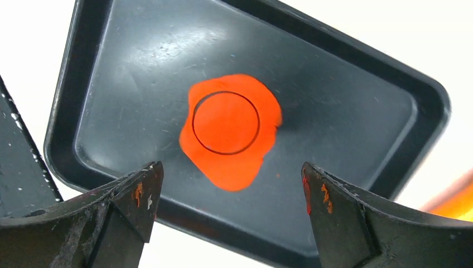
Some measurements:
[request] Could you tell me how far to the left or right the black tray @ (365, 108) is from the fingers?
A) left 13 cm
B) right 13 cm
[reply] B
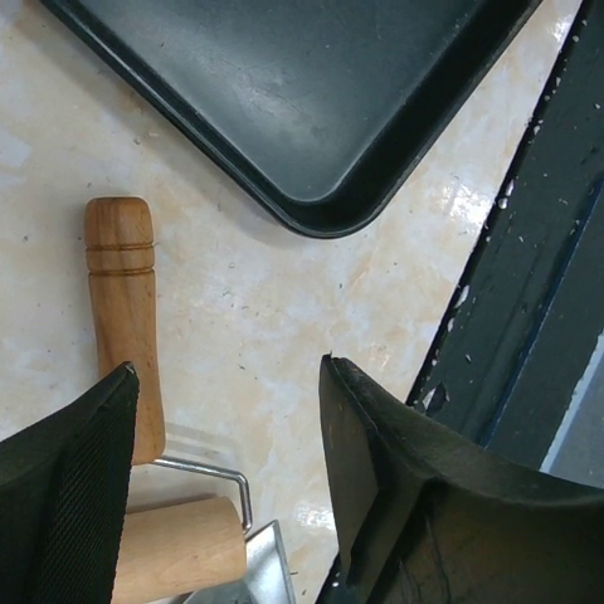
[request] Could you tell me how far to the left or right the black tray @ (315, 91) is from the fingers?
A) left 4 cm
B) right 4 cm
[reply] B
